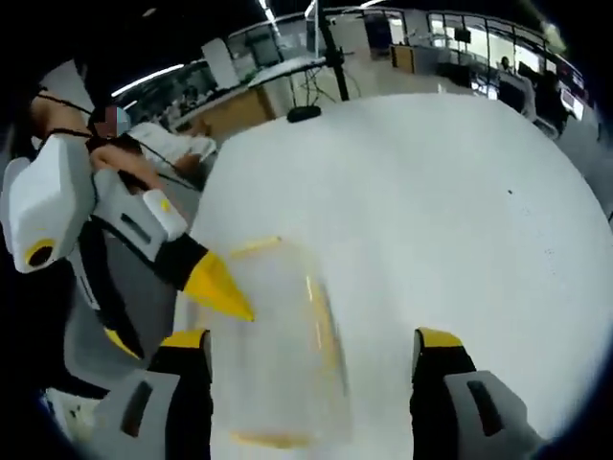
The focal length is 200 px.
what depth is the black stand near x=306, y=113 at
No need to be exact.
492 mm.
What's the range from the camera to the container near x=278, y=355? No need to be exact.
193 mm.
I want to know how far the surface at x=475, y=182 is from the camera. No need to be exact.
251 mm.
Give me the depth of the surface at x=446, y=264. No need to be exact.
200 mm.
